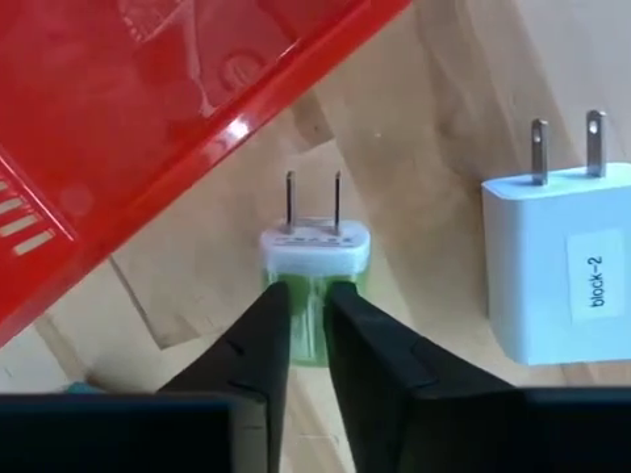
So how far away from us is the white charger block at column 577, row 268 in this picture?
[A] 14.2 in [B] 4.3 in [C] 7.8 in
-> B
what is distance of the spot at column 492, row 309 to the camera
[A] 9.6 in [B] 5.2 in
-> B
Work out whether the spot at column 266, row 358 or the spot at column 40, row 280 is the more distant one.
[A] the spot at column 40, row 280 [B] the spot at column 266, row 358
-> A
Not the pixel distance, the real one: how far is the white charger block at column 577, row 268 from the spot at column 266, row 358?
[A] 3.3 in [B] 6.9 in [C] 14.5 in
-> A
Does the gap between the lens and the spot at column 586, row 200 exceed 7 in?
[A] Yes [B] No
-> B
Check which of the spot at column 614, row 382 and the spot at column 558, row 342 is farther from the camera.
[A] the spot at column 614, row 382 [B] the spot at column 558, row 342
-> A
